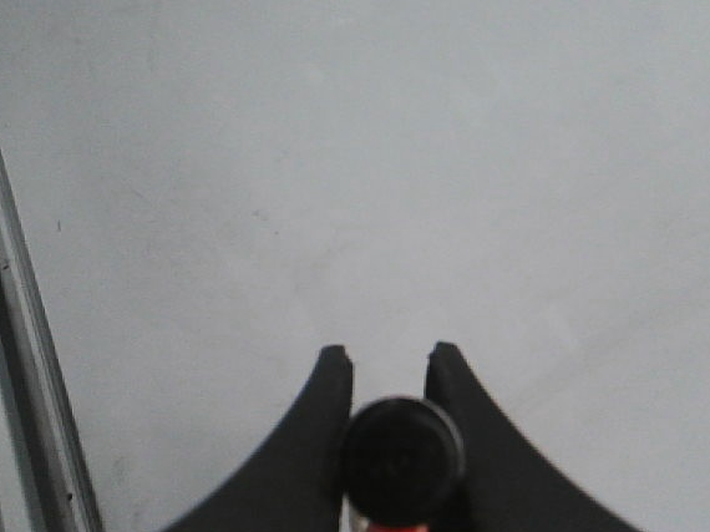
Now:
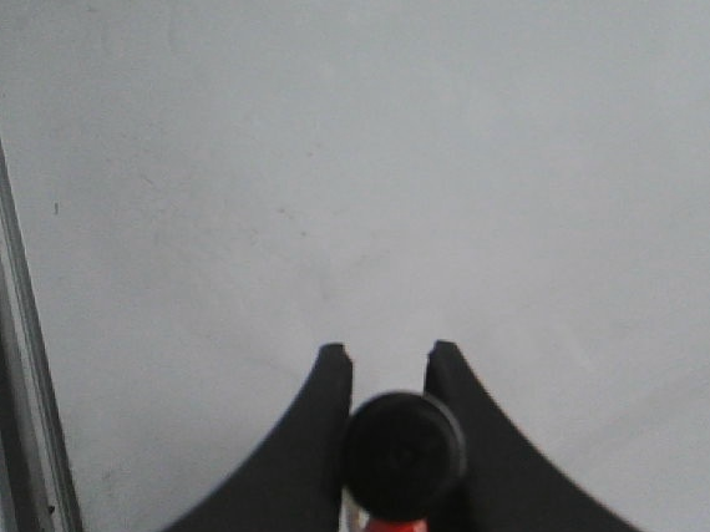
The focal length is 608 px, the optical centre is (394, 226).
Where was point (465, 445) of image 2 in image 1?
on the gripper
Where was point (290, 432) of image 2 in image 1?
on the gripper
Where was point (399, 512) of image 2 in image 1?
on the gripper
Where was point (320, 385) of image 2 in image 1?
on the gripper
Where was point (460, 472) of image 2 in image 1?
on the gripper
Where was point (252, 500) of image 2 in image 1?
on the gripper
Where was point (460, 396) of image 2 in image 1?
on the gripper
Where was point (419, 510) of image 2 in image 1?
on the gripper
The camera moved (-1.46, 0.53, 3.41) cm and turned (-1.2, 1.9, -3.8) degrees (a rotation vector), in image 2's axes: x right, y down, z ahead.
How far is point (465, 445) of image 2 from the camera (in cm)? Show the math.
Match in image 1: it moves with the camera, so can't triangulate
Depth ≈ 7.9 cm
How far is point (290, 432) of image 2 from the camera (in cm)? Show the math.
Match in image 1: it moves with the camera, so can't triangulate
Depth ≈ 8.2 cm
